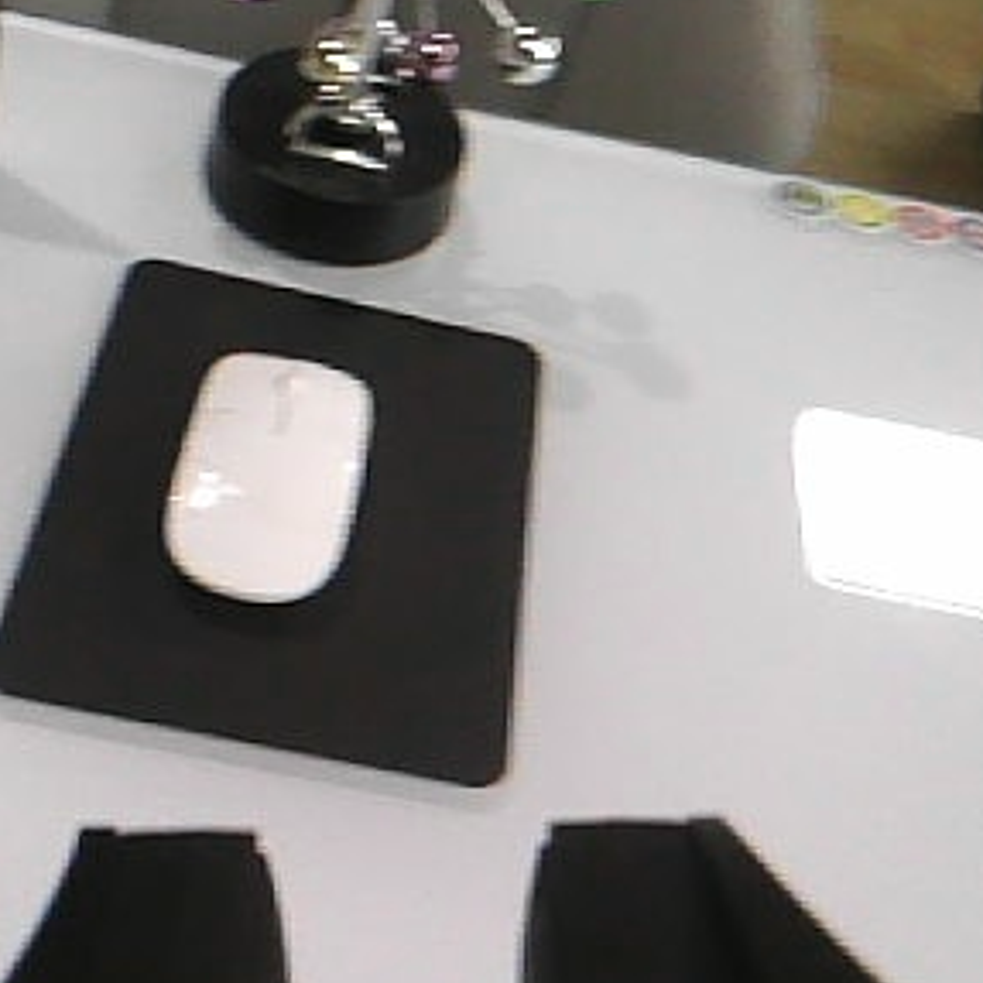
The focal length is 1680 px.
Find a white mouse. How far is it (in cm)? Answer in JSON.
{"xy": [265, 481], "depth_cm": 54.8}
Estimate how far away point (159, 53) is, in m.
0.74
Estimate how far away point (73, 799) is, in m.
0.48
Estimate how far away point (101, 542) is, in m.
0.54
